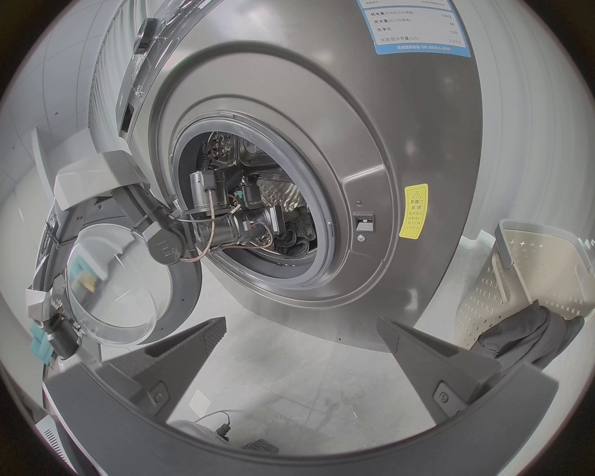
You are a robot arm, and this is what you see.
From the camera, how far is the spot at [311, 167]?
14.7cm
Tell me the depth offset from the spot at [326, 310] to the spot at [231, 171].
19.4cm
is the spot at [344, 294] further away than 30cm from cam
no
